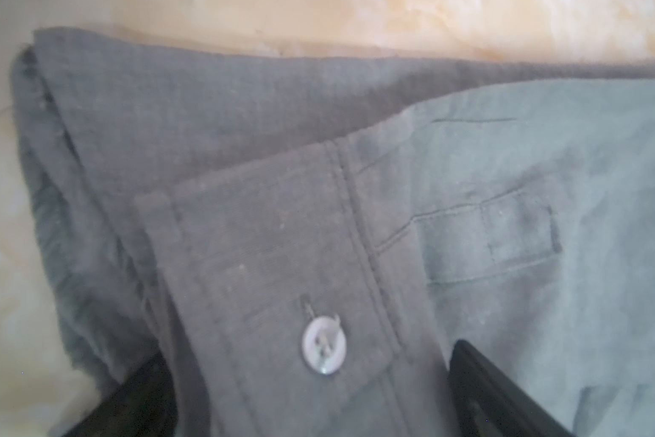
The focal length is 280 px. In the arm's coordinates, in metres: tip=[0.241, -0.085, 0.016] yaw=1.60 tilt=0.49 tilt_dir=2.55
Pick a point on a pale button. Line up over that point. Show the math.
Pale button: at (322, 340)
Going straight down, the gripper lands at: (309, 350)
Offset right in the picture ≈ -0.002 m
Offset up in the picture ≈ 0.013 m
Picture right, in the arm's axes = (cos(yaw), sin(yaw)) = (cos(1.60), sin(1.60)) = (-0.029, 1.000)
Picture up, in the arm's axes = (-sin(yaw), cos(yaw)) = (-1.000, -0.029)
Move = offset right × picture right + offset up × picture up = -0.002 × (-0.029, 1.000) + 0.013 × (-1.000, -0.029) = (-0.013, -0.002) m
Target = tip + move = (0.241, -0.085) + (-0.013, -0.002) = (0.228, -0.087) m
Distance to move = √((-0.013)² + (-0.002)²) = 0.013 m
Lined up to begin with (within 0.02 m)? 0.013 < 0.02, so yes
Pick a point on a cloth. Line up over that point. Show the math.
Cloth: at (514, 217)
Going straight down, the gripper lands at: (309, 350)
Offset right in the picture ≈ 0.091 m
Offset up in the picture ≈ 0.038 m
Picture right, in the arm's axes = (cos(yaw), sin(yaw)) = (cos(1.60), sin(1.60)) = (-0.029, 1.000)
Picture up, in the arm's axes = (-sin(yaw), cos(yaw)) = (-1.000, -0.029)
Move = offset right × picture right + offset up × picture up = 0.091 × (-0.029, 1.000) + 0.038 × (-1.000, -0.029) = (-0.041, 0.090) m
Target = tip + move = (0.241, -0.085) + (-0.041, 0.090) = (0.200, 0.005) m
Distance to move = √((-0.041)² + 0.090²) = 0.099 m
Lined up to begin with (within 0.02 m)? 0.099 ≥ 0.02, so no
